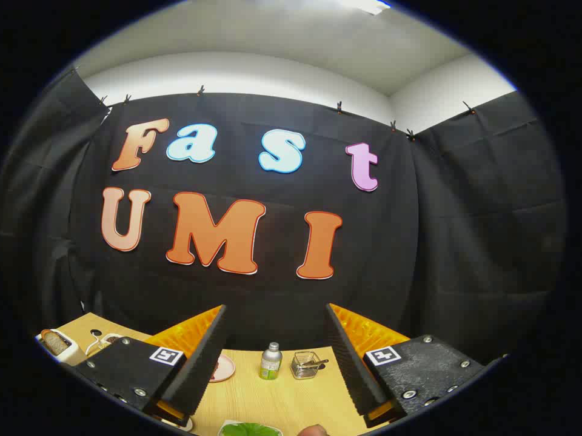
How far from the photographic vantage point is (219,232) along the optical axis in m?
0.714

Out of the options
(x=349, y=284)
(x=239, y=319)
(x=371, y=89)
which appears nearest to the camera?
(x=239, y=319)

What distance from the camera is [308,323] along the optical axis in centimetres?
72.0

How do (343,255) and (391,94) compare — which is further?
(391,94)

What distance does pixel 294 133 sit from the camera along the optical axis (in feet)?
2.914

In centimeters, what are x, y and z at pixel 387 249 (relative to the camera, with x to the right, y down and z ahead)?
(46.7, 16.7, 86.9)

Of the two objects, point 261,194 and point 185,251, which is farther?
point 261,194

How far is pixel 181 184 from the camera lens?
728 millimetres

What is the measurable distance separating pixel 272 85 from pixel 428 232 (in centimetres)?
157.5

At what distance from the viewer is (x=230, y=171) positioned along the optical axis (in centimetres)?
78.0

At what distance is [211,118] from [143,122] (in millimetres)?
420

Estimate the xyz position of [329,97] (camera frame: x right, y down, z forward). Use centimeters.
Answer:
(32.3, -111.2, 130.4)

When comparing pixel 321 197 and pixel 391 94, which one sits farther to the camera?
pixel 391 94

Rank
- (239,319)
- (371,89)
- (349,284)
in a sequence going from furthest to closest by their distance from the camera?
(371,89), (349,284), (239,319)

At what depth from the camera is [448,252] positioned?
29.96 inches

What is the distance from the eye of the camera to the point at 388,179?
3.158 feet

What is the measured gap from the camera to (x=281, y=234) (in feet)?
2.515

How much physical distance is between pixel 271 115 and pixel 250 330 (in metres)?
1.147

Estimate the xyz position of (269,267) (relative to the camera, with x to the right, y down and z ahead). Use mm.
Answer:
(-81, 218, 731)

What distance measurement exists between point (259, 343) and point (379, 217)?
2.781 feet

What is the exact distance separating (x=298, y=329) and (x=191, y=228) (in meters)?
0.643

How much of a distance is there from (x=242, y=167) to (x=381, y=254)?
0.766m

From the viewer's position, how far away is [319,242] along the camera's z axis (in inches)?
31.22
